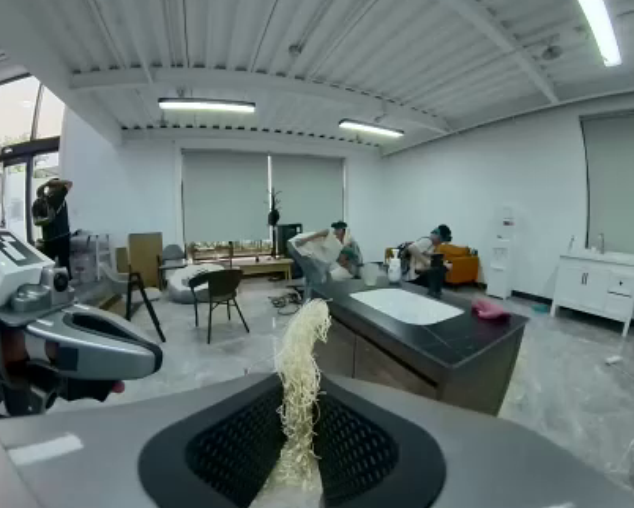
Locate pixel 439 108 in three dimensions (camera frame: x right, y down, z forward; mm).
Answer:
(2003, -2365, 3314)

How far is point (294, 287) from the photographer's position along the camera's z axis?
376.7 cm

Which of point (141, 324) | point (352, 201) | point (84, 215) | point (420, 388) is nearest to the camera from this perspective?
point (420, 388)

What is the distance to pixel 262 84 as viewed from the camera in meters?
2.454

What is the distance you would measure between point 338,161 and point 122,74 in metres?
4.304

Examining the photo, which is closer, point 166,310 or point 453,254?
point 166,310

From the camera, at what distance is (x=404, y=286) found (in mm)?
1155

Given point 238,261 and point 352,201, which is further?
point 352,201

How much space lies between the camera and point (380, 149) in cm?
544.4

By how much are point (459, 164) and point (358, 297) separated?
4.138m

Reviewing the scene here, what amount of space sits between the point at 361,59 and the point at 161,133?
12.147 feet

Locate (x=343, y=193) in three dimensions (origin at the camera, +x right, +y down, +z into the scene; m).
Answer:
(0.595, -1.378, 5.301)

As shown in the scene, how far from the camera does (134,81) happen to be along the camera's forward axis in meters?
1.824

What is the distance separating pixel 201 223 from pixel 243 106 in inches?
97.29

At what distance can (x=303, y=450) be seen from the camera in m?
0.090

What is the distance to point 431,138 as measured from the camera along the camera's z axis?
4.160 m

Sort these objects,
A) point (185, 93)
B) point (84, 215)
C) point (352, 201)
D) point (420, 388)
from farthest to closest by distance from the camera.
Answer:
point (352, 201)
point (84, 215)
point (185, 93)
point (420, 388)

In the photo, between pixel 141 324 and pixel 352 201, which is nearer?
pixel 141 324

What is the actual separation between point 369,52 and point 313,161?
117.44 inches

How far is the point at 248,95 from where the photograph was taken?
2.951 m

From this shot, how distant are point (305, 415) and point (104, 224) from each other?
506.2cm

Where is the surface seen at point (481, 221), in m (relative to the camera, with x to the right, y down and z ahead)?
(2.789, -0.550, 3.594)

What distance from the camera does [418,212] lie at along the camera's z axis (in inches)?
188.45
